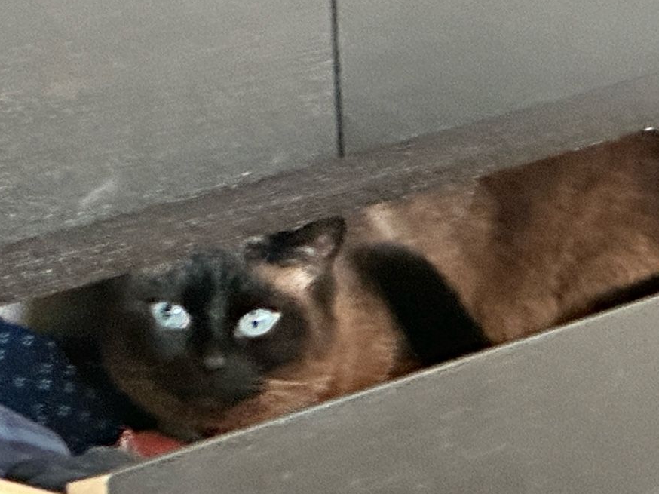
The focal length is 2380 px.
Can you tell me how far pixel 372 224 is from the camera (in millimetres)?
2009

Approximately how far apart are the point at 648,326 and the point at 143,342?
0.60m

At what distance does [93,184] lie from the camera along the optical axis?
1.40 metres

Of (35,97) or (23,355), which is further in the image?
(23,355)

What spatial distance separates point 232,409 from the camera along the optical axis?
188cm

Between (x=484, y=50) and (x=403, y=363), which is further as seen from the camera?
(x=403, y=363)

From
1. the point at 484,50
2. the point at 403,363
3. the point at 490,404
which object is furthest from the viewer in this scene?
the point at 403,363

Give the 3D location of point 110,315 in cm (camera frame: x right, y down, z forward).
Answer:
(-17, 5, 189)

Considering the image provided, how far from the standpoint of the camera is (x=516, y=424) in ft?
4.27

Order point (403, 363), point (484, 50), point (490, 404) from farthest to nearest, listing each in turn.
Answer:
point (403, 363) → point (484, 50) → point (490, 404)

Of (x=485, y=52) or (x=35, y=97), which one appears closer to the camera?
(x=35, y=97)

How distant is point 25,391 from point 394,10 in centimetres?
40

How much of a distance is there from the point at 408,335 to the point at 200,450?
0.84m

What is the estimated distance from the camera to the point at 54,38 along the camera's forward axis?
4.48ft

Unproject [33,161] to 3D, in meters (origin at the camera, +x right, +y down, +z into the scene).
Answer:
(-0.17, -0.05, 1.37)

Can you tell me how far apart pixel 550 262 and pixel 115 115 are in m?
0.72

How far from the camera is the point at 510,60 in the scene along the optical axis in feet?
5.39

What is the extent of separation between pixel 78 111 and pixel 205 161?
11cm

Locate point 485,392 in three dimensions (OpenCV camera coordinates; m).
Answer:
(0.08, 0.08, 1.28)

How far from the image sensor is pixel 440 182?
1.74 metres

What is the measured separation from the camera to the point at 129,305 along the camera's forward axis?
73.4 inches

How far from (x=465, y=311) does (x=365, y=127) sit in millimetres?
471

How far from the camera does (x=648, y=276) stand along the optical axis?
2.02m
